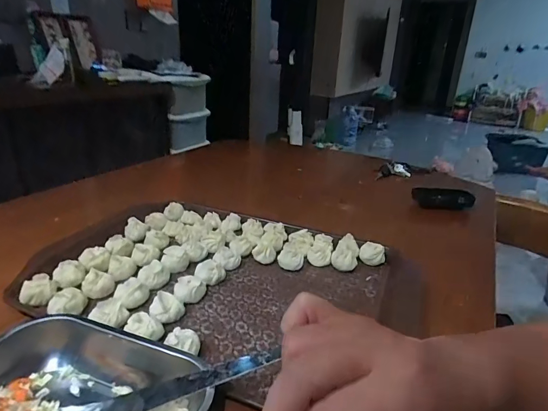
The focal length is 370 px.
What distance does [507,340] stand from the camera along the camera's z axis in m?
0.253

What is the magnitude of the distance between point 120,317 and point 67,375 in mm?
63

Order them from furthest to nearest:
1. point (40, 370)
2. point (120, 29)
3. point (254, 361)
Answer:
point (120, 29)
point (40, 370)
point (254, 361)

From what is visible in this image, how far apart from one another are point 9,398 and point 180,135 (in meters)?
0.549

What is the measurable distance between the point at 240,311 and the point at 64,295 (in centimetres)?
17.5

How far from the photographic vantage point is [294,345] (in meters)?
0.188

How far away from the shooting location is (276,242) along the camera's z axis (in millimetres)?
498

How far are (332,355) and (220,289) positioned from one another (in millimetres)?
265

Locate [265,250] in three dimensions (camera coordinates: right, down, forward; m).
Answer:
(-0.011, 0.058, 0.473)

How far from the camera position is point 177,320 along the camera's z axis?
0.368 m

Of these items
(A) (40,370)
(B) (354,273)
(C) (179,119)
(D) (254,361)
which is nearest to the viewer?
(D) (254,361)

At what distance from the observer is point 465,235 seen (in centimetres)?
78.0

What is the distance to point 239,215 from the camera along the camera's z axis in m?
0.577

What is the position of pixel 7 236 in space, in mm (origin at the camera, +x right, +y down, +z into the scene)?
(-370, 43, 517)

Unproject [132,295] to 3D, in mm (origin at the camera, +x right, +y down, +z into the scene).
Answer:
(-147, 93, 386)

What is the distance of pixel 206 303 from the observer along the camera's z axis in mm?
401

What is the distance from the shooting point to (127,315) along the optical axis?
0.365 metres

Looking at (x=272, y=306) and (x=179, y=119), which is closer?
(x=272, y=306)

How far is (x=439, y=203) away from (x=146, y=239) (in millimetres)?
553

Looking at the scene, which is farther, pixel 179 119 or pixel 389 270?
pixel 179 119

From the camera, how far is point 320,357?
0.177 metres

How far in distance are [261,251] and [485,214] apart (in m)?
0.502
